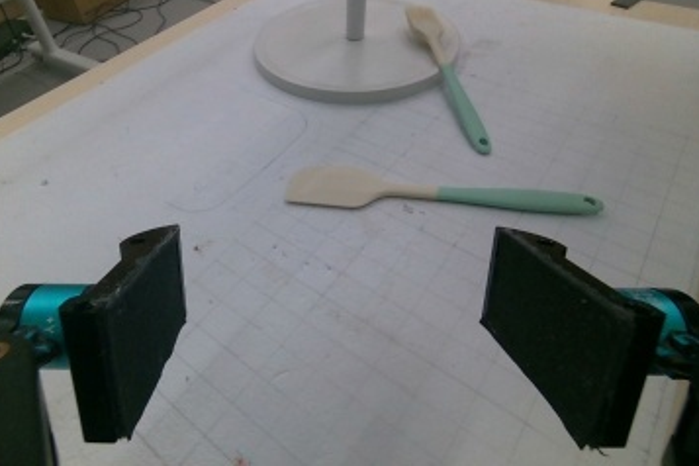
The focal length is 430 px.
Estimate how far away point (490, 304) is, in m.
0.104
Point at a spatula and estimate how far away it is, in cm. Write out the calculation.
Location: (329, 186)
Endpoints: (288, 185), (582, 195)
Size in pixels = sqrt((582 - 288)^2 + (195 - 185)^2) = 294 px
Physical size: about 19.7 cm
Depth = focal length * physical size / size in pixels = 430 * 19.7 / 294 = 28.8 cm
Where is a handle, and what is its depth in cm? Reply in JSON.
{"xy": [465, 110], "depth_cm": 34.3}
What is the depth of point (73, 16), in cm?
202.6
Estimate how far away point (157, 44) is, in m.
0.484
